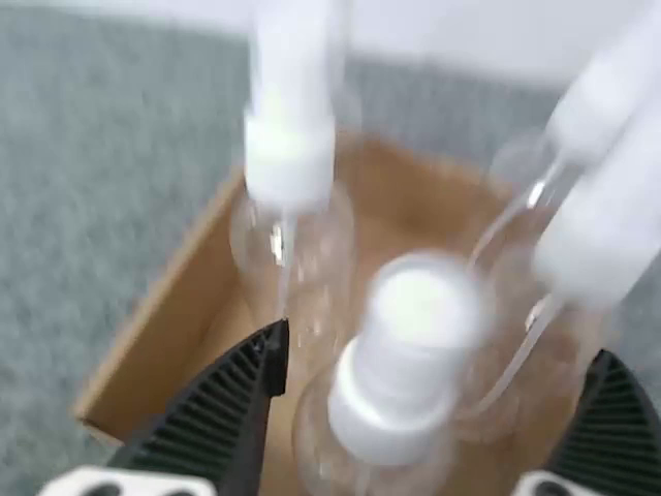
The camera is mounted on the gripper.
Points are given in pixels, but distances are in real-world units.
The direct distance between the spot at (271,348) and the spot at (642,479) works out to 0.077 metres.
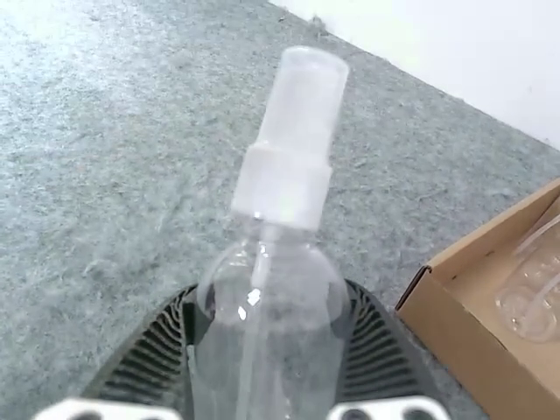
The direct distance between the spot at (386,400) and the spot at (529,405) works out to 0.153 metres.
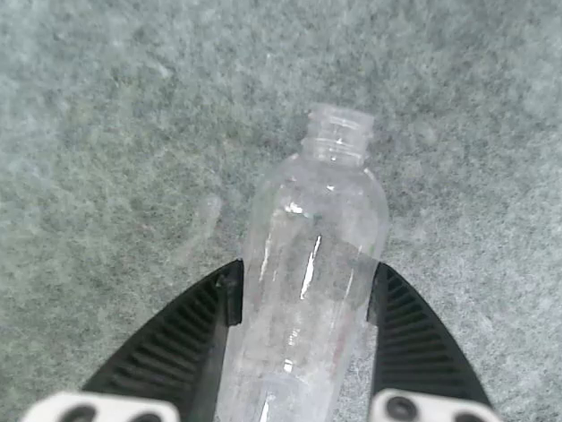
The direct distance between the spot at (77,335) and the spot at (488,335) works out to 0.170 metres.
